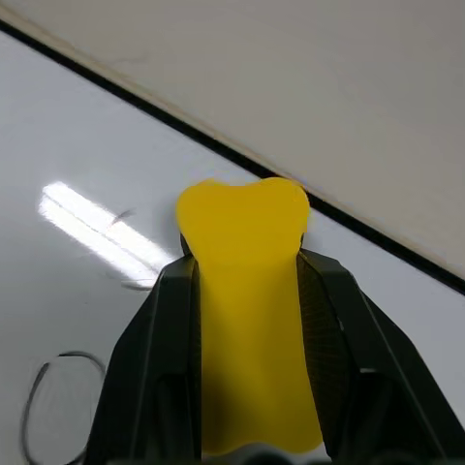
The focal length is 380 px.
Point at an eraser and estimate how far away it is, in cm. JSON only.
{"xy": [248, 292], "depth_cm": 9.3}
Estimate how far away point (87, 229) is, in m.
0.124
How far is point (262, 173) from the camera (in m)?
0.128
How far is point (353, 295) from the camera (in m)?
0.072
